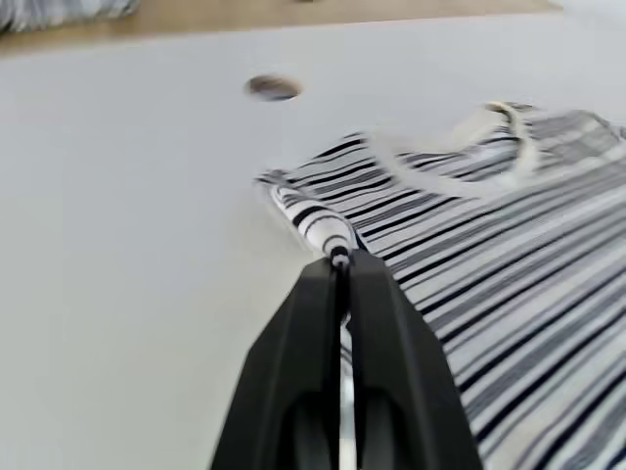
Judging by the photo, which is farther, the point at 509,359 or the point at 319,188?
the point at 319,188

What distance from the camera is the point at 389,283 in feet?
0.245

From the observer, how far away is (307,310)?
6.6 cm

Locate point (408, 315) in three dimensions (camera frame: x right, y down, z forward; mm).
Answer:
(19, 15, 66)

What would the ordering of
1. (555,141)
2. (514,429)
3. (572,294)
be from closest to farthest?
(514,429) < (572,294) < (555,141)

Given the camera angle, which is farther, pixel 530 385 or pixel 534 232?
pixel 534 232

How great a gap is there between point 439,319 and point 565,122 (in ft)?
0.894

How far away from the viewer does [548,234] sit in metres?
0.199

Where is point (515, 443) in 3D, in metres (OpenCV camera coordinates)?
(0.077, 0.078, 0.119)

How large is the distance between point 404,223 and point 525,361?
9.7cm

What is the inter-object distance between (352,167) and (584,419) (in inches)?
7.29

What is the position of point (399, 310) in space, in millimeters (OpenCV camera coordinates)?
(17, 13, 66)

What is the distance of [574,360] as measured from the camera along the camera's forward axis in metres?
0.143

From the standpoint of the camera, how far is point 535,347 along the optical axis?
146 mm

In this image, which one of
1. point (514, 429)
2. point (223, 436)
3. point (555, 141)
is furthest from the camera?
point (555, 141)

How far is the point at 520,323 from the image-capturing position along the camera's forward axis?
0.506ft

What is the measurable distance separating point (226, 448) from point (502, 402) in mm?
129

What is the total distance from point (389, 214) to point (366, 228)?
0.022 metres

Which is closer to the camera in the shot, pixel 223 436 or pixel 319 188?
pixel 223 436

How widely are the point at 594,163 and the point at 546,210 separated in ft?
0.323

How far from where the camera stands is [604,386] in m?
0.137

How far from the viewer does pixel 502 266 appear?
0.178 meters

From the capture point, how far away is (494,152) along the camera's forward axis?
26.4 cm
